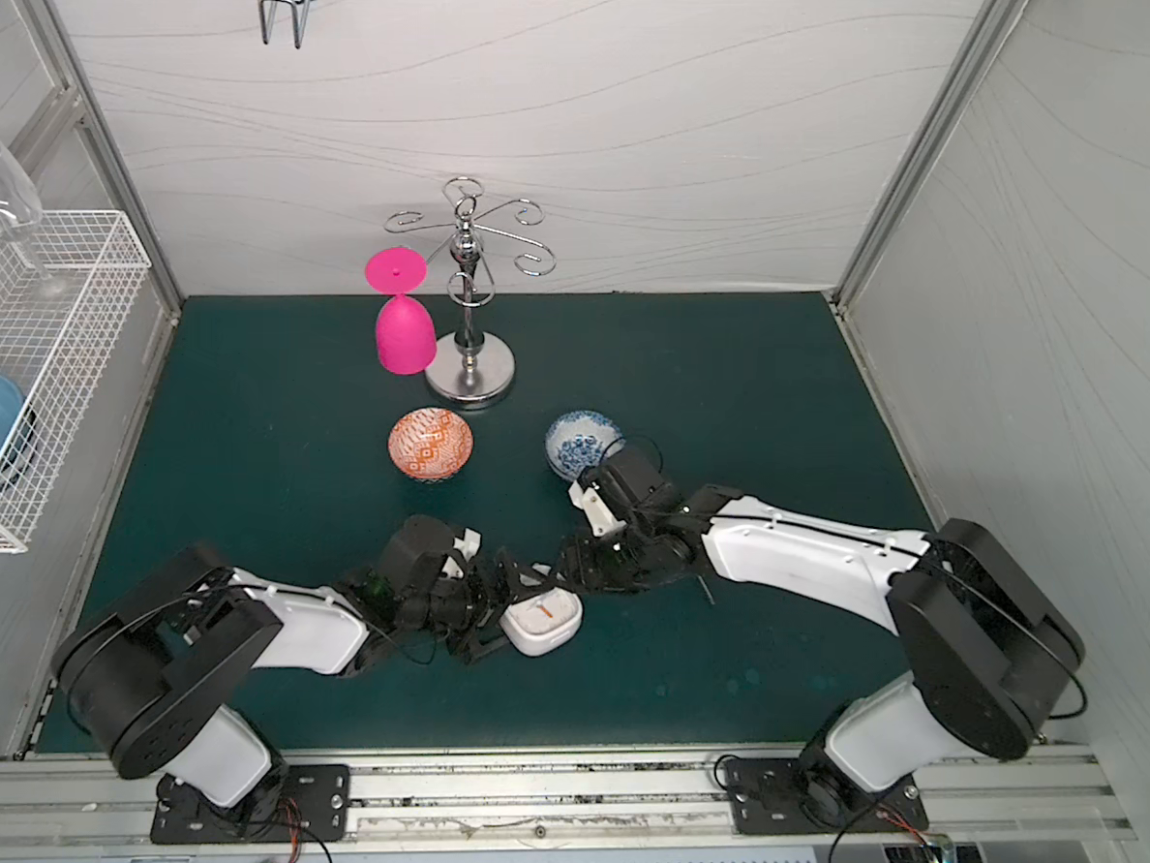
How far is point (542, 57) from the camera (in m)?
0.935
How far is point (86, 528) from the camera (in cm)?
99.6
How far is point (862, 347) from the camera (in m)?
1.239
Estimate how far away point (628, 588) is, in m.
0.769
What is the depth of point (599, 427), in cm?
101.5
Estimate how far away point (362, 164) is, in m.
1.072
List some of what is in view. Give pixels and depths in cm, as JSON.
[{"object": "chrome glass holder stand", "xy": [471, 368], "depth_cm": 111.4}, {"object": "clear wine glass", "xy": [4, 204], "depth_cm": 70.8}, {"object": "aluminium base rail", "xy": [397, 797], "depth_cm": 76.1}, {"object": "pink plastic goblet", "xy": [408, 337], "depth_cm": 92.5}, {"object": "orange patterned bowl", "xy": [433, 443], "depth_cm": 102.3}]
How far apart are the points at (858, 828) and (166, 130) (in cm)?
119.9
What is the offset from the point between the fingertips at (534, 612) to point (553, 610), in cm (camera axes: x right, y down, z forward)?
2.2, 0.0, 0.6
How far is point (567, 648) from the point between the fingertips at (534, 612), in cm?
5.9
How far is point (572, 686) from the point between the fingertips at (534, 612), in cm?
9.4
